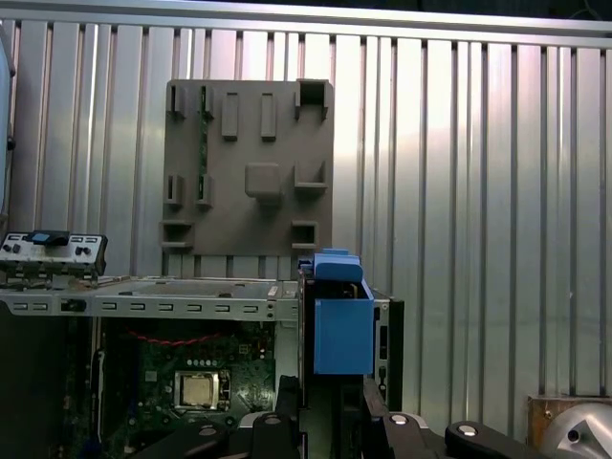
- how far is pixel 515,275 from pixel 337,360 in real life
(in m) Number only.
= 0.440
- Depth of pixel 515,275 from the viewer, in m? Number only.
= 0.478
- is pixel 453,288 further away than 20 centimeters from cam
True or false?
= true
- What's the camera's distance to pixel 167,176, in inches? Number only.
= 17.4
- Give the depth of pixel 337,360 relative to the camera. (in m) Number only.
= 0.121
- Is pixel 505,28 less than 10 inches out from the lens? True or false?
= false
